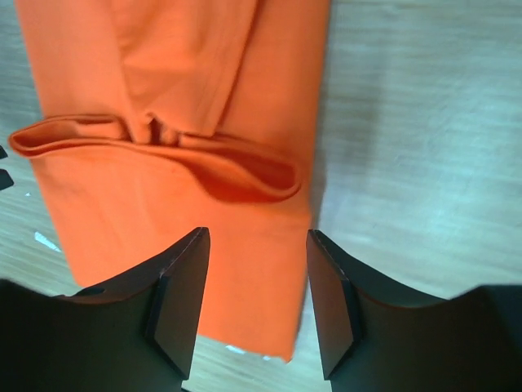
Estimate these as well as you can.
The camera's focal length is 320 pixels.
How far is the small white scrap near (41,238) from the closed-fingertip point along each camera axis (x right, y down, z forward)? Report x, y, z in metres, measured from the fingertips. (-0.232, 0.028, 0.186)
